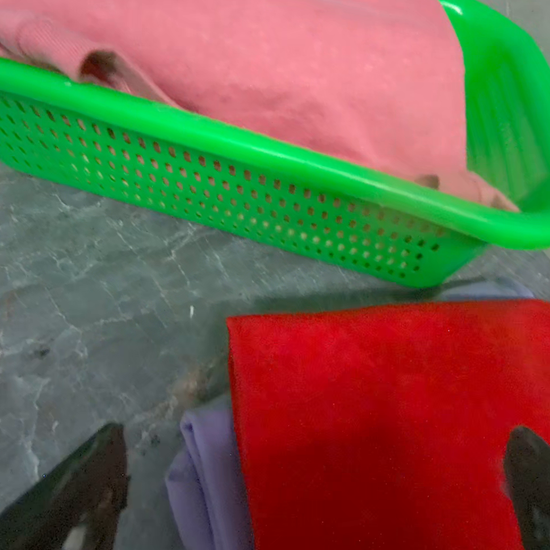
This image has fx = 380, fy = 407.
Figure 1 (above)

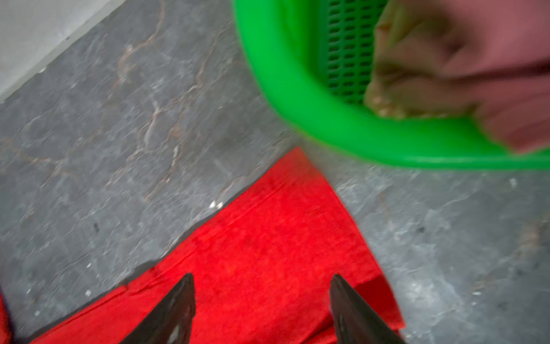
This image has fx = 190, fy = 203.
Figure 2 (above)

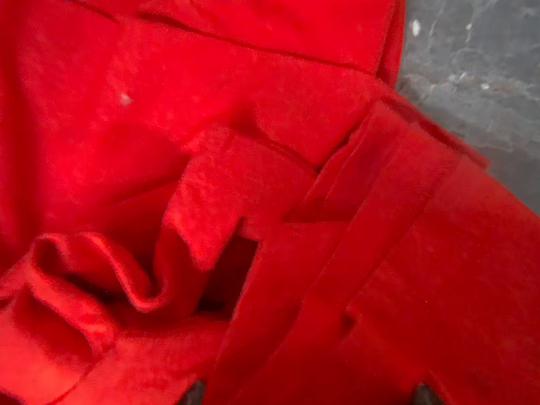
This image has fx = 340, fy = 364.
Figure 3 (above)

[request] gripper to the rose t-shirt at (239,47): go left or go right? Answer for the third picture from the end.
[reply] Pretty sure it's left.
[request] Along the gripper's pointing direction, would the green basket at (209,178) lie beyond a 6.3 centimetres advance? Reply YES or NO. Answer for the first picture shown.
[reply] YES.
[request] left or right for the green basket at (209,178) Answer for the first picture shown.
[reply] Left, that's it.
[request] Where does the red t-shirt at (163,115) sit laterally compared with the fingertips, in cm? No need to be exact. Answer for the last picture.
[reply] Should be 5 centimetres to the left.
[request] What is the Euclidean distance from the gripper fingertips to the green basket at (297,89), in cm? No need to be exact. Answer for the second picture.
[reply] It measures 8 centimetres.
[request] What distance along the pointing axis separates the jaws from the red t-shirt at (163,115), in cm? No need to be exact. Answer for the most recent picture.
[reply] Roughly 6 centimetres.
